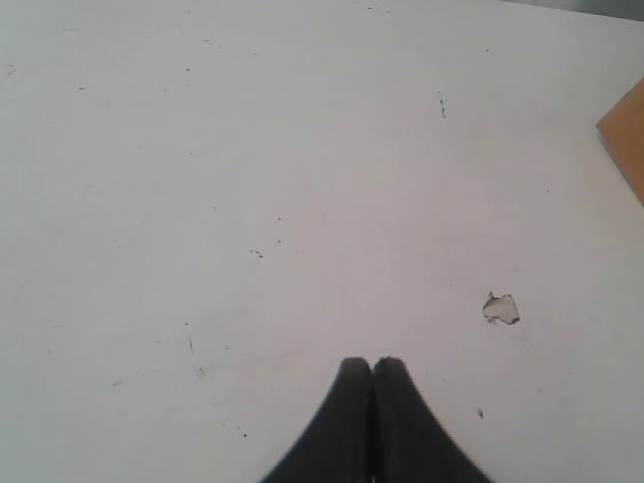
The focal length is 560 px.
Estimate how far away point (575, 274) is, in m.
0.34
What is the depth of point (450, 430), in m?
0.26
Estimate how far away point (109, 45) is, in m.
0.47
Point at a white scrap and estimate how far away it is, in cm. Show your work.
Location: (500, 308)
Edge pixels: (483, 306), (517, 310)
Size in the image = √((517 - 483)² + (310 - 306)²) = 34 px
Physical size ≈ 1.9 cm
Distance from the camera = focal length · physical size / size in the image = 560 · 1.9 / 34 = 31.3 cm
